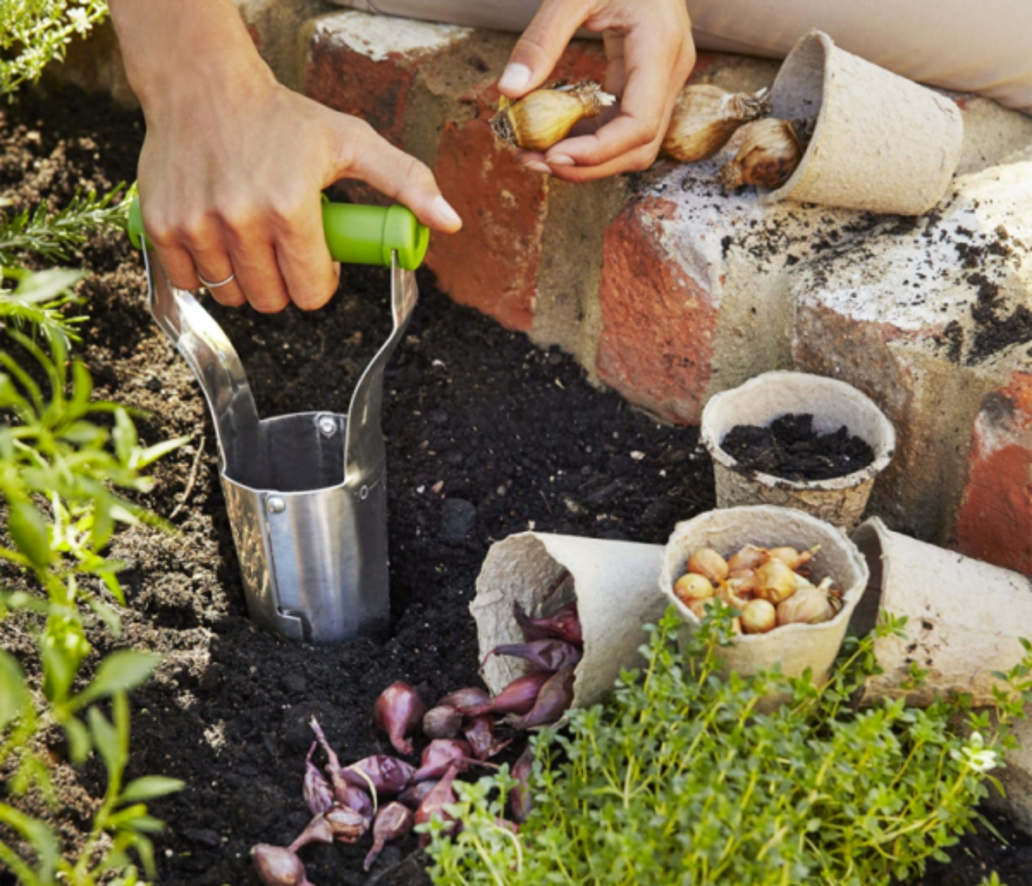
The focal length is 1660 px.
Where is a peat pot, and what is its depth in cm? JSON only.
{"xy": [826, 420], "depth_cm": 70.5}
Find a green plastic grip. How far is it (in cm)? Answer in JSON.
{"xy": [353, 233], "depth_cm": 66.0}
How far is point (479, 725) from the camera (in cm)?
65.1
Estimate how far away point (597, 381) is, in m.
0.814
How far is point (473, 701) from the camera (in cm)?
65.8
